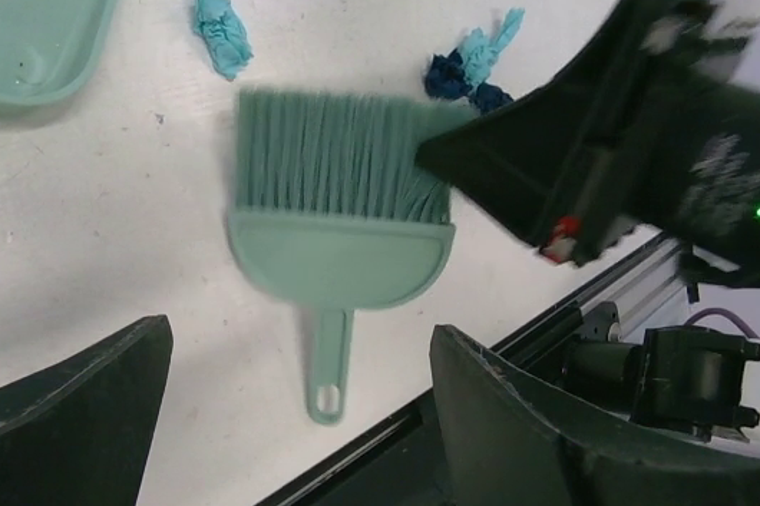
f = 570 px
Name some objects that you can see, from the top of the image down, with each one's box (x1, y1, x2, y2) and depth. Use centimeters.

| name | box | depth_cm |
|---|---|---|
| light blue crumpled paper | [457, 9, 525, 90] | 42.8 |
| dark blue crumpled paper | [424, 49, 472, 100] | 40.6 |

